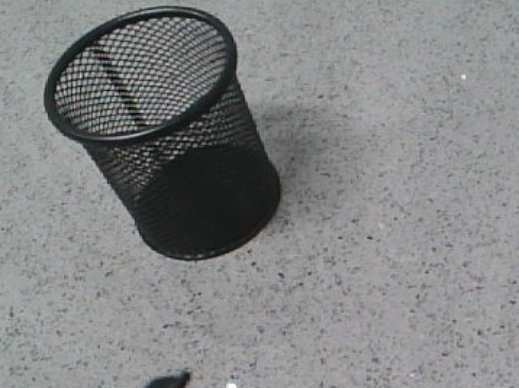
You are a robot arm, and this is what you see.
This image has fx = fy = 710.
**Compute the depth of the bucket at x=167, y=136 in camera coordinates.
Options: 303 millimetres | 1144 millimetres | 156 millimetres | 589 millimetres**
303 millimetres

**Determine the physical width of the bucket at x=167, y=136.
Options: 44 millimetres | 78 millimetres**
78 millimetres

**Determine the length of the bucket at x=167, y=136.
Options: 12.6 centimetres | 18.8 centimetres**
12.6 centimetres

